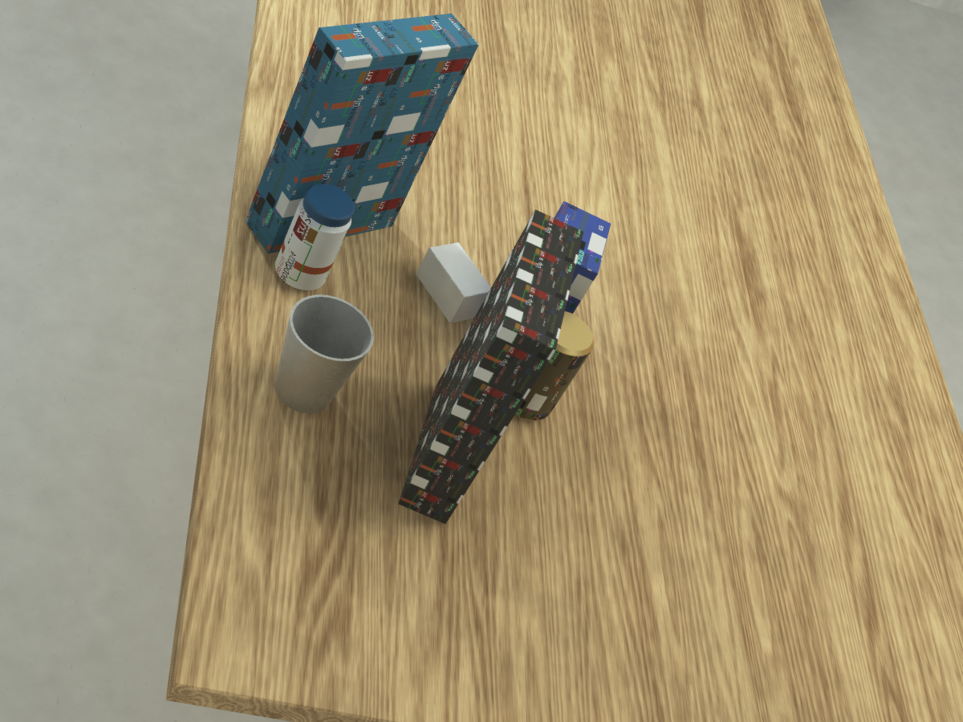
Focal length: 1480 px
Distance of the box at <493, 367> relative to the jar at <314, 237>? Reply in plain English. Answer: Around 1.1 ft, point to point.
Need depth of pixel <519, 84> from the camera. Reply in plain English. Answer: Depth: 7.0 ft.
Which is the closer of the two, the jar at <314, 237> or the box at <493, 367>? Reply in plain English. Answer: The box is closest.
Next, the distance between pixel <8, 360> and pixel <447, 261>. Reply in plain English. Answer: Somewhere around 3.1 ft.
Is pixel <424, 195> nearer the camera than pixel <8, 360>, or is it the reverse? Reply in plain English. Answer: Pixel <424, 195>.
Can you tell how much farther the camera is from pixel <220, 208> than from pixel <447, 261>? Reply in plain English. Answer: The gap is 3.3 ft.
Estimate the camera's range to pixel <747, 641>. Reply in plain English. Answer: I'd say 5.2 ft.
Determine whether pixel <591, 602> is positioned at a distance of less than 9 ft from the camera. Return a boolean. Answer: True
